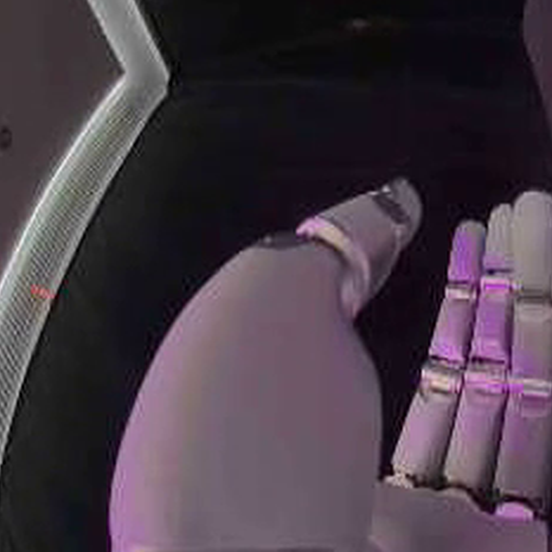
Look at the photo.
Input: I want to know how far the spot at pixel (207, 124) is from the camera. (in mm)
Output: About 1190 millimetres
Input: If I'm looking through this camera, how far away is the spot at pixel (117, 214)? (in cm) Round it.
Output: About 116 centimetres
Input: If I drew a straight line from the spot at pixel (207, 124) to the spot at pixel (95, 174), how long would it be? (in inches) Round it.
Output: About 20 inches
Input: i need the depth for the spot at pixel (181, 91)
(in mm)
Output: About 1434 millimetres
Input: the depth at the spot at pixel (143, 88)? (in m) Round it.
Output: About 1.38 metres
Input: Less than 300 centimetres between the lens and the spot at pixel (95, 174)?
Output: Yes
